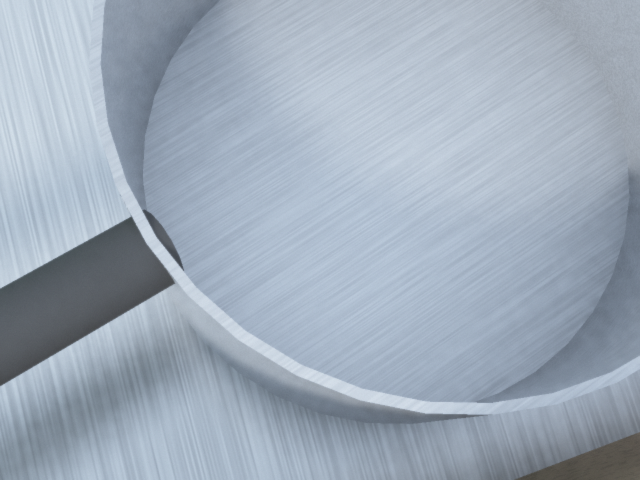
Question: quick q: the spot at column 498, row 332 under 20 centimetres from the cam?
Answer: no

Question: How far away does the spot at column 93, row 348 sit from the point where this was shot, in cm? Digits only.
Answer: 37.6

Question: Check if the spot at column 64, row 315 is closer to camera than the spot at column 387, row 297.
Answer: yes

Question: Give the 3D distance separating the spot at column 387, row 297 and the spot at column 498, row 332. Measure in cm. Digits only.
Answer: 4.3

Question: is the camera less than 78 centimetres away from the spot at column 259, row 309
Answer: yes

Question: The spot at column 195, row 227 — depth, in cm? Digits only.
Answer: 38.5

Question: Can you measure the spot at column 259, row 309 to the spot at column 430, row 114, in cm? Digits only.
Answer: 10.1

